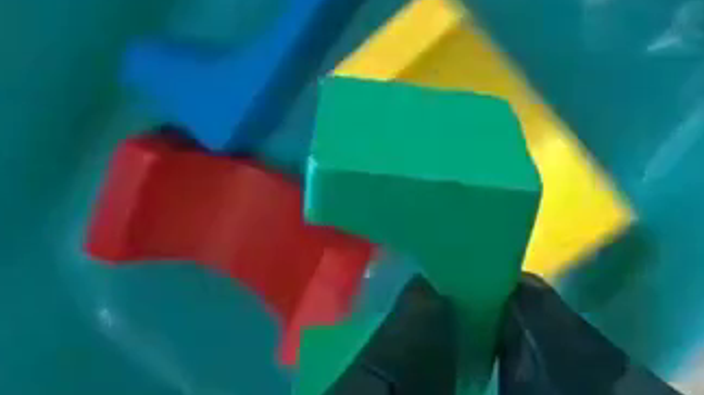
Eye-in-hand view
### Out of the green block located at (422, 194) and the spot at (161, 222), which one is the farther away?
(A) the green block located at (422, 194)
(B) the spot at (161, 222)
(B)

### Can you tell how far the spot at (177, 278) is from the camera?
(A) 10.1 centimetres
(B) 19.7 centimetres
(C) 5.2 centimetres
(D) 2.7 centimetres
(B)

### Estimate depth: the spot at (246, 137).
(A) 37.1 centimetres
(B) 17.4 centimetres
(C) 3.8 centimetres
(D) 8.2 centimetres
(B)

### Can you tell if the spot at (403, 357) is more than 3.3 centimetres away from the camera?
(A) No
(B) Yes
(B)

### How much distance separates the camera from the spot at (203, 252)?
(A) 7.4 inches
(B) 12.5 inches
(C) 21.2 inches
(A)

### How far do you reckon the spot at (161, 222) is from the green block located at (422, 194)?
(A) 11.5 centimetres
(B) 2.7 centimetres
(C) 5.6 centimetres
(A)

